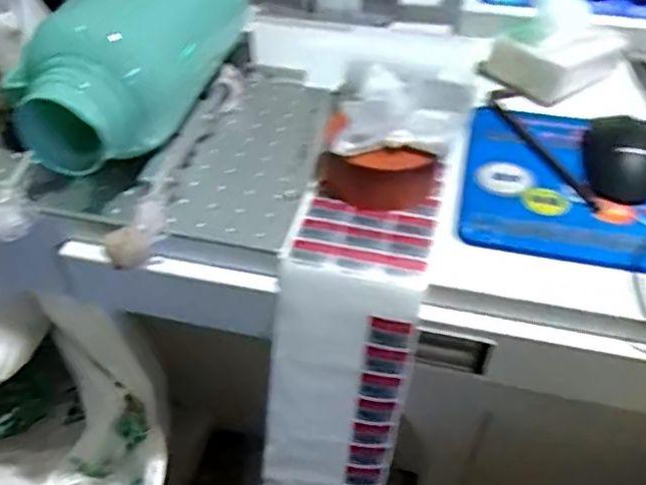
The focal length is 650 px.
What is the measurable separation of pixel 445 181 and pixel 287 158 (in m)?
0.145

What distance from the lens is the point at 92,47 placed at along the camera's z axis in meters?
0.510

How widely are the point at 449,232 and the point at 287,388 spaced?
18.8cm

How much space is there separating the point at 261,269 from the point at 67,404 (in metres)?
0.793

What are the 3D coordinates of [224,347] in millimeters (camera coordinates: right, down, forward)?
(-154, 164, 1018)

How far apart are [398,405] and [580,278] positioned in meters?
0.179

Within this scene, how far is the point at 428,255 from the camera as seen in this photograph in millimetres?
524

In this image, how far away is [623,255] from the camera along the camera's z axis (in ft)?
1.699

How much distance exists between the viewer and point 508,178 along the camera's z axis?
592 millimetres

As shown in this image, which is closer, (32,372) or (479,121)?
(479,121)

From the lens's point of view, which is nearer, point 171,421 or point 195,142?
point 195,142

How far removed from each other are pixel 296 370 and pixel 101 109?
0.271 m

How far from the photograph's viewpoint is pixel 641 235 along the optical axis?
53.4 cm

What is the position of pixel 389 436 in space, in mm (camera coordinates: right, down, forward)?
(57, 168, 570)

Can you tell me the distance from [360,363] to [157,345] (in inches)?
20.62

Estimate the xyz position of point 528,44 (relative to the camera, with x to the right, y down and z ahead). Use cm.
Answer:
(20.8, -20.1, 67.0)

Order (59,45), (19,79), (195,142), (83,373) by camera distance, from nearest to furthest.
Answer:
1. (59,45)
2. (19,79)
3. (195,142)
4. (83,373)

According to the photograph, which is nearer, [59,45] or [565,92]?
[59,45]

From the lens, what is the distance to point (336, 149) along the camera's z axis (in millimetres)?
537

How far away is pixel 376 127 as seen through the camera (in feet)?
1.743

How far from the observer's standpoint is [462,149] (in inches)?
24.28

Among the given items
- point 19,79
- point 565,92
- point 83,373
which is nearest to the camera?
point 19,79

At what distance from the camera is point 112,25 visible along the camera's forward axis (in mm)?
530
